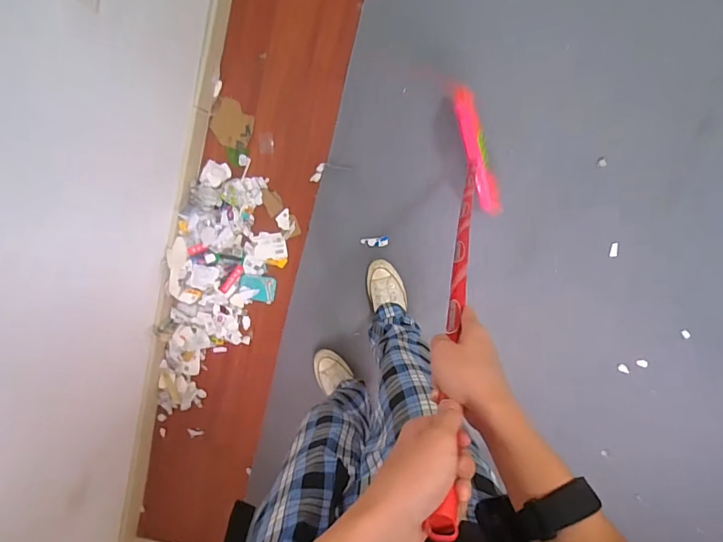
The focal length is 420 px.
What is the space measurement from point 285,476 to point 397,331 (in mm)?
475

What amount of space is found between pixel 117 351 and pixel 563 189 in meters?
1.341

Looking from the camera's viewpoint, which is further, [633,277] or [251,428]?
[251,428]

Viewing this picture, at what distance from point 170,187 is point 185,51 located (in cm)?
34.4

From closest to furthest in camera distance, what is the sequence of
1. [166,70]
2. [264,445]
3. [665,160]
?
[166,70], [665,160], [264,445]

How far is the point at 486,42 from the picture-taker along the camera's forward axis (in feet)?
3.914

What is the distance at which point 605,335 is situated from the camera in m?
1.339

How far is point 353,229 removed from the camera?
1.292 metres

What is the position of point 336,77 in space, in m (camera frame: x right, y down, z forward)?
(-0.072, -0.564, 1.234)

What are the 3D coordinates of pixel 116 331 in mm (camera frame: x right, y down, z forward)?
(-619, 152, 1082)

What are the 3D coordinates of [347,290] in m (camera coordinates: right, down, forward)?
(-0.043, 0.059, 1.324)

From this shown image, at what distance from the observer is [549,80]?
1.230 m

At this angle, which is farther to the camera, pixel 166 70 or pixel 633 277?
pixel 633 277

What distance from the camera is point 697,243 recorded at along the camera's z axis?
4.102 feet

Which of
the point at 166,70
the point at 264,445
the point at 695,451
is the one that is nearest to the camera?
the point at 166,70

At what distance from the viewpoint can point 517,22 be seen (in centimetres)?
121.1

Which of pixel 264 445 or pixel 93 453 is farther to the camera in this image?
pixel 264 445

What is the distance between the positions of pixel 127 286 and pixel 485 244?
1.048 meters

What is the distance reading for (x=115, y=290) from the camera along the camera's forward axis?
1.043 metres

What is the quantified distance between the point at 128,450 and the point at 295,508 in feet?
3.184

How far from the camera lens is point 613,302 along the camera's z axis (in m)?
1.313

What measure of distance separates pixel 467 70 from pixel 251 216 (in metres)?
0.763

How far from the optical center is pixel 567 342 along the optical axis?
4.433 feet
